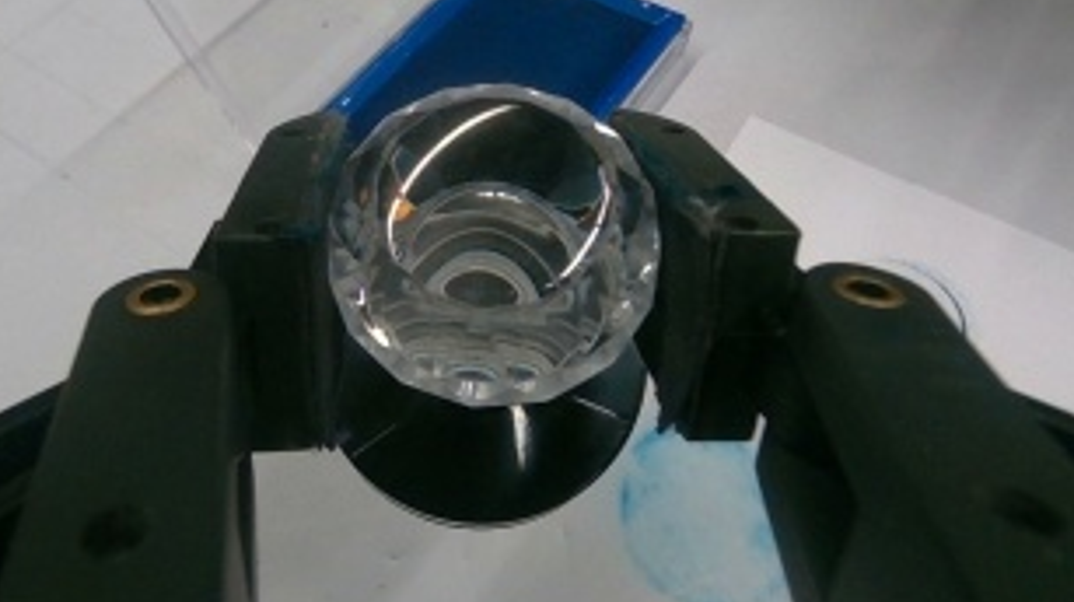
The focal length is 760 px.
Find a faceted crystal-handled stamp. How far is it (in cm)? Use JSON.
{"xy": [491, 253], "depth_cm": 9.3}
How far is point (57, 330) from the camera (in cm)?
24.1
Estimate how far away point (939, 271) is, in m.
0.23
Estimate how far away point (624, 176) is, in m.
0.09
